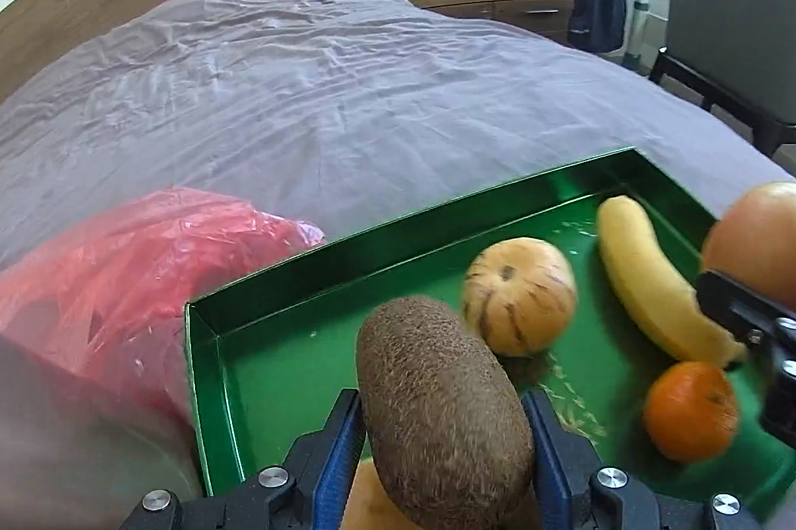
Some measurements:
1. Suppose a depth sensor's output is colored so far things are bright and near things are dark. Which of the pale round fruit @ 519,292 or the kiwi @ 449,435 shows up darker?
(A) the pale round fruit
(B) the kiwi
(B)
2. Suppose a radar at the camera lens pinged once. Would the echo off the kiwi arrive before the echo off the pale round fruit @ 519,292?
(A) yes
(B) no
(A)
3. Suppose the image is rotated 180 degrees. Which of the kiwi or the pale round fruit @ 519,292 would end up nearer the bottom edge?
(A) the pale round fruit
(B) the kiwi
(A)
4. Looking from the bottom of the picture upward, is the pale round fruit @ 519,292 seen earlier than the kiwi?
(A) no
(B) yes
(A)
